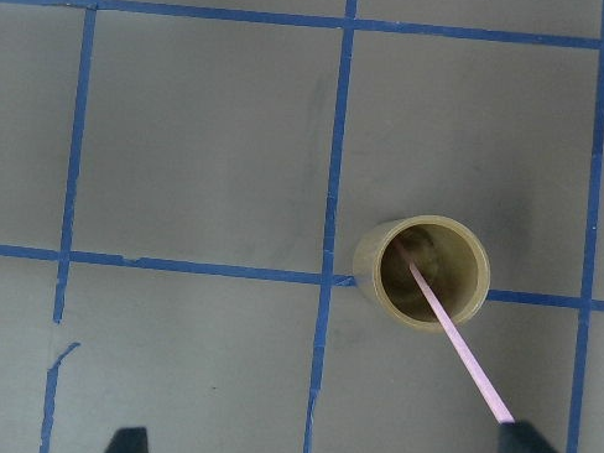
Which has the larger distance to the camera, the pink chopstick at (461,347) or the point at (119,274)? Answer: The point at (119,274) is more distant.
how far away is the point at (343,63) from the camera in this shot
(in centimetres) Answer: Looks like 53.6 cm.
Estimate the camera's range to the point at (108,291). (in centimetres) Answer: About 53.1 cm.
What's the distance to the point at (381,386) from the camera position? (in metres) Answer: Somewhere near 0.533 m.
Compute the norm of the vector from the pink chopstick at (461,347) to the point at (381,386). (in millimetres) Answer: Straight line: 170 mm.
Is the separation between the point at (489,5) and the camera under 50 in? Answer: yep
